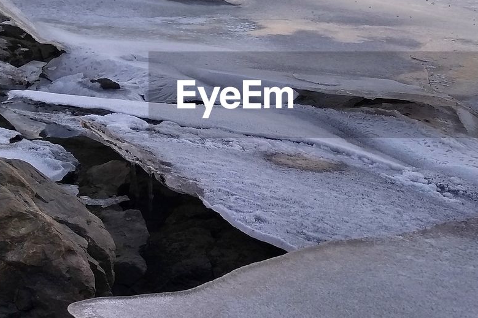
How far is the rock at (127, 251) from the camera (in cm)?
289.3
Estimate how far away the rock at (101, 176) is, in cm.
331.8
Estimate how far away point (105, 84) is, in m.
4.641
